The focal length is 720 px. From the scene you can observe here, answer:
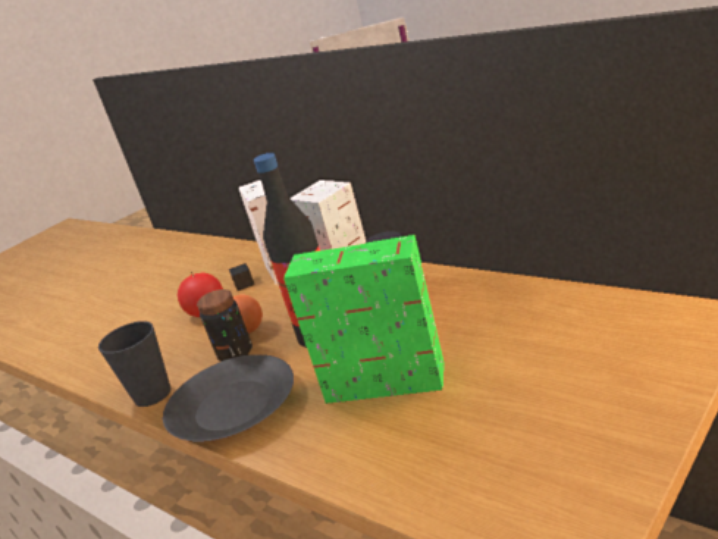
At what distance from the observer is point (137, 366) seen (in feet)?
3.424

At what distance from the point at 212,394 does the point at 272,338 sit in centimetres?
15.2

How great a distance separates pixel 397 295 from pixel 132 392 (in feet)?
1.483

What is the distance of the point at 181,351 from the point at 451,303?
0.458 m

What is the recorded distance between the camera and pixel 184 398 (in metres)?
1.050

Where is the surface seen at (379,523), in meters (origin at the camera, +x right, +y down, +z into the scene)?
(0.022, 0.271, 0.768)

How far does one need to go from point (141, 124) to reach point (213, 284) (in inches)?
38.16

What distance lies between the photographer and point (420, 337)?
2.978ft

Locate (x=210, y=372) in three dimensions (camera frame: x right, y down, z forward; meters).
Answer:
(-0.225, 0.156, 1.090)

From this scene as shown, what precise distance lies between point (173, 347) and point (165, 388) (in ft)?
0.486

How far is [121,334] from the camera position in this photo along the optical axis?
1096 mm

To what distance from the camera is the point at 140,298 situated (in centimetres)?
144.3

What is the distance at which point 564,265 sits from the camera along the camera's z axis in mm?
1402

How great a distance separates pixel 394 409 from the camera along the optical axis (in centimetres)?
93.4

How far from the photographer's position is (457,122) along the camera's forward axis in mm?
1391

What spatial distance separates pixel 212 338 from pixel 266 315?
15.2 centimetres

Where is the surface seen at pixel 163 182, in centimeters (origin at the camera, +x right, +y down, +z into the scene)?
(-58.0, -25.7, 213.9)

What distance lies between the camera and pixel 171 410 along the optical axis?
102.3 cm
